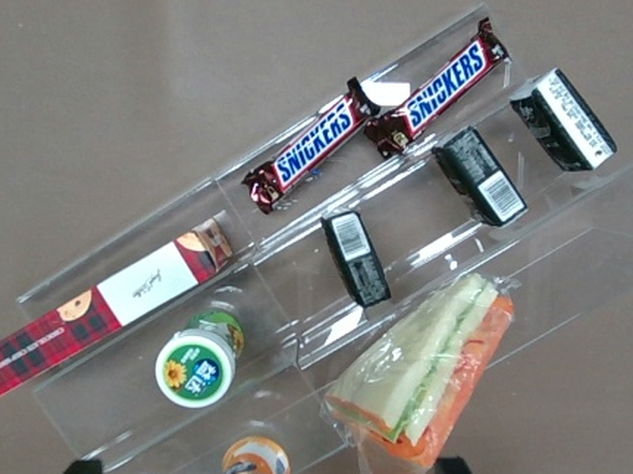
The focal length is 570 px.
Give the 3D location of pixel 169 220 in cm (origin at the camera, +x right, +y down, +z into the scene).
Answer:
(-14.4, -1.5, 55.5)

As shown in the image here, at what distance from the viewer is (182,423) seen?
56.5cm

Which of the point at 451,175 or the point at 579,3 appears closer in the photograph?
the point at 451,175

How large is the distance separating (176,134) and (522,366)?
1.354ft

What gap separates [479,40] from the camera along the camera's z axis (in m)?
0.49

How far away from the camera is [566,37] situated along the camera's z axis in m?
0.53

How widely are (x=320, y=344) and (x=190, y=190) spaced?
0.20 m

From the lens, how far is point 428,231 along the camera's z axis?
552 millimetres

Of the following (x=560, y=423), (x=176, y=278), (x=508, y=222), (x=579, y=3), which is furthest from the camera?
(x=560, y=423)

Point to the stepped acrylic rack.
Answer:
(598, 232)

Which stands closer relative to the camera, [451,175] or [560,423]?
[451,175]

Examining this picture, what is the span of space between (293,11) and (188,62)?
0.358ft

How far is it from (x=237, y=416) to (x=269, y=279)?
145 mm

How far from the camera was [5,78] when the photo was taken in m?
0.55

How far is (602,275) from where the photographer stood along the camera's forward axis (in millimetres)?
555

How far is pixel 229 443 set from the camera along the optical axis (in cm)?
56.7

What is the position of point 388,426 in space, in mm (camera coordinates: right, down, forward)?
(40, 105, 309)

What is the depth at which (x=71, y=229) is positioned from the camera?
0.56 metres
